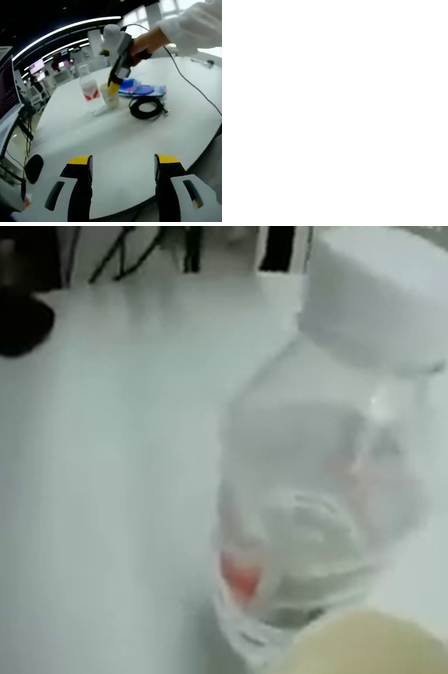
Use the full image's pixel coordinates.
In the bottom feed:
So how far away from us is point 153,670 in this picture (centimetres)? Approx. 18.6 centimetres
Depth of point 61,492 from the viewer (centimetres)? Approx. 25.1 centimetres
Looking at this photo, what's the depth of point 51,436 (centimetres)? Approx. 28.0 centimetres
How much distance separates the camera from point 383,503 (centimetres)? Approx. 10.2 centimetres
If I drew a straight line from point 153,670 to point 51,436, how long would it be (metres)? Approx. 0.164 metres
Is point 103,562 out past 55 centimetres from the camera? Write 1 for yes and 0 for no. 0
